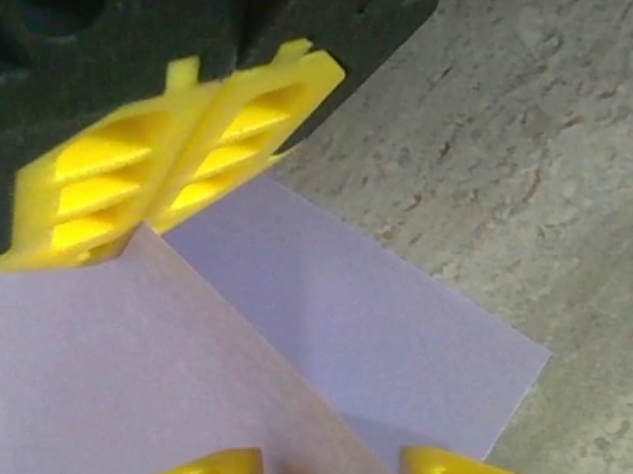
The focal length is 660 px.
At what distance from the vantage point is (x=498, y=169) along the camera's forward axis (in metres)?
0.116

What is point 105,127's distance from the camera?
6.4 centimetres

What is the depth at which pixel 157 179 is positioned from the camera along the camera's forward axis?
79mm

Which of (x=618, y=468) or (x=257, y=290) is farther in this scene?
(x=257, y=290)

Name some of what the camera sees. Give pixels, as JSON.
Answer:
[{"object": "sheet", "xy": [108, 353]}]

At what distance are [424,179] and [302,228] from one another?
26 mm

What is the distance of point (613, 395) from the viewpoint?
0.350ft

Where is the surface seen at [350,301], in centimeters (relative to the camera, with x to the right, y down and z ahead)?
(0.6, 1.2, 12.5)

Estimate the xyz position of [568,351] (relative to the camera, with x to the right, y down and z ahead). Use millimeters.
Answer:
(42, 19, 110)

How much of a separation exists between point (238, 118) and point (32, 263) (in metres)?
0.034

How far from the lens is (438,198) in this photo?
0.394 feet

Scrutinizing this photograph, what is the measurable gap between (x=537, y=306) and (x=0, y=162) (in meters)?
0.088

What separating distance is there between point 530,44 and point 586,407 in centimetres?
6.2

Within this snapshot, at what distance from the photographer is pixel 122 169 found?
0.075 meters

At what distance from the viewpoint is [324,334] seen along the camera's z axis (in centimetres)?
12.6

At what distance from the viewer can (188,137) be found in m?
0.072

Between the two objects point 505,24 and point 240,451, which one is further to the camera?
point 505,24

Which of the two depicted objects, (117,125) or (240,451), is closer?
(117,125)
